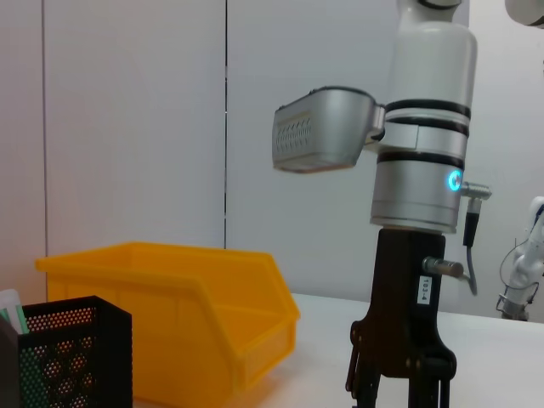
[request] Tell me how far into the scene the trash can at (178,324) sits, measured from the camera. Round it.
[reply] 43 cm
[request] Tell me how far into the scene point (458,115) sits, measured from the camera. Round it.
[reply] 32 cm
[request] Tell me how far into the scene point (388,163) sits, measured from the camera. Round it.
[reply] 33 cm
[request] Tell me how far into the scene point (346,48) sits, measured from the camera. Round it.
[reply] 84 cm
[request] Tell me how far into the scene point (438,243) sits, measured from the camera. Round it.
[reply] 32 cm
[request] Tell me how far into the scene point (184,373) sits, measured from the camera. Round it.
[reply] 44 cm
